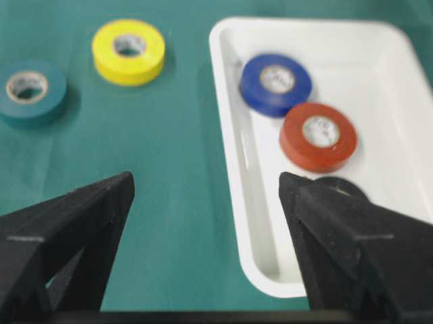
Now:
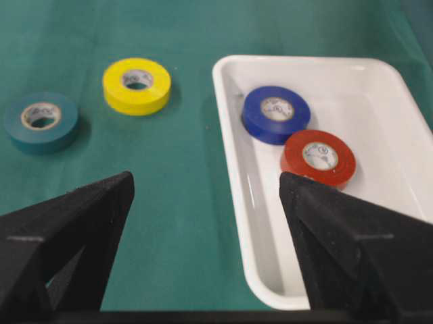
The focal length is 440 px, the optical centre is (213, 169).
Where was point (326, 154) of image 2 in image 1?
[327, 129]
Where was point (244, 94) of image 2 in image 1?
[243, 62]
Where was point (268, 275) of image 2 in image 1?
[264, 257]
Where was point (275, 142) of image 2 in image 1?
[275, 114]
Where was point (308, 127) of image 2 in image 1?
[309, 100]
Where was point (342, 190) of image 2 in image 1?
[342, 168]
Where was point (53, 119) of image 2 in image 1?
[40, 90]
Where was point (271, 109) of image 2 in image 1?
[271, 79]
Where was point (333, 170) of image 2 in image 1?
[334, 147]
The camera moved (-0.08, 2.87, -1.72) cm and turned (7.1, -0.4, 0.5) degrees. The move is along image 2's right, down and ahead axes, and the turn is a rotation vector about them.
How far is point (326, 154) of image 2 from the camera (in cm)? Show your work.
Same point in image 1: (327, 129)
Lens distortion: small
Corrected for the turn = (327, 129) rotated by (-7.1, 0.4, -0.5) degrees = (330, 183)
Disparity in y = 183 - 154 = 29 px
Pixels from centre = 183 - 169 = 14 px
Depth = (focal length * move down - pixels from centre * move ahead) / disparity = (440 * 2.87 - 14 * (-1.72)) / 29 = (1262.8 - (-24.08)) / 29 = 1286.88 / 29 = 44.4 cm
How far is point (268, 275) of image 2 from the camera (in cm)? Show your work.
Same point in image 1: (264, 257)
Lens distortion: small
Corrected for the turn = (264, 257) rotated by (-7.1, 0.4, -0.5) degrees = (270, 315)
Disparity in y = 315 - 275 = 40 px
Pixels from centre = 315 - 169 = 146 px
Depth = (focal length * move down - pixels from centre * move ahead) / disparity = (440 * 2.87 - 146 * (-1.72)) / 40 = (1262.8 - (-251.12)) / 40 = 1513.92 / 40 = 37.8 cm
